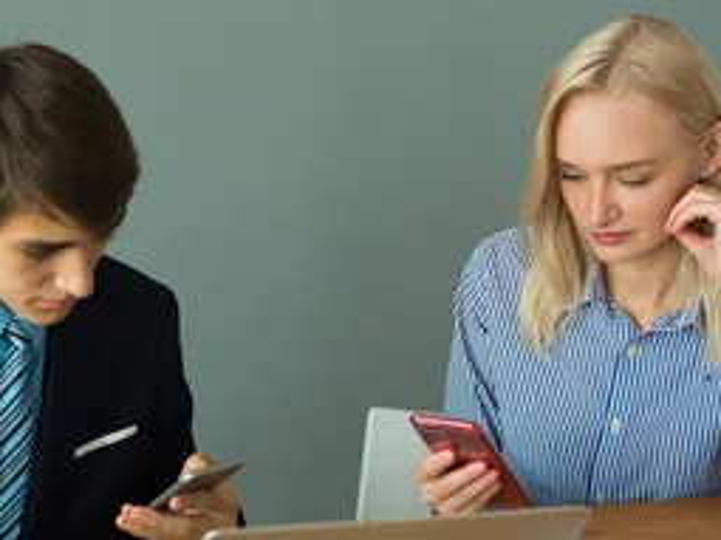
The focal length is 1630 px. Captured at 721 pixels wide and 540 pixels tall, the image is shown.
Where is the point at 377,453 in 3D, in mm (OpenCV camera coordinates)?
(25, 277, 2454)

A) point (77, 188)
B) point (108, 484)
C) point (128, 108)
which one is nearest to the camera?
point (77, 188)

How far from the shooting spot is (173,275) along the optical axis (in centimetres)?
307

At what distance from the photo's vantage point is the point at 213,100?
304 centimetres

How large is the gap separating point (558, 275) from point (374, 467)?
1.30 ft

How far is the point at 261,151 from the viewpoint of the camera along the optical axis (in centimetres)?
309

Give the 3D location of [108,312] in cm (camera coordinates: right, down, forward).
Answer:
(-33, 6, 213)

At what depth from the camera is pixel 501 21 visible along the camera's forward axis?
3.24 metres

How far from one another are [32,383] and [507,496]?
619 mm

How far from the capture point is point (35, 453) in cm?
203

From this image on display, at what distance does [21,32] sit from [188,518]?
4.24 feet

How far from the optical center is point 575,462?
241cm

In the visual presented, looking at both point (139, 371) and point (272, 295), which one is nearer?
point (139, 371)

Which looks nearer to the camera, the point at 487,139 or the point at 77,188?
the point at 77,188

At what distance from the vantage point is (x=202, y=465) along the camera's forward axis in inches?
72.4

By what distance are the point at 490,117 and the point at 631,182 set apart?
998mm

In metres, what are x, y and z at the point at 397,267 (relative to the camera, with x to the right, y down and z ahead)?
(0.07, -0.01, 3.24)

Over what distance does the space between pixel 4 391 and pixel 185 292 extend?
108 centimetres

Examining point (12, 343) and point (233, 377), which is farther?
point (233, 377)

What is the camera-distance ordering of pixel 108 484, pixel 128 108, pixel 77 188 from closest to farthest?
pixel 77 188
pixel 108 484
pixel 128 108

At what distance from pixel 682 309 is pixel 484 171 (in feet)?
3.18

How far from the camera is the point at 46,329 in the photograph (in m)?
2.06

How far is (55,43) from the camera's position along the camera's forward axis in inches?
115
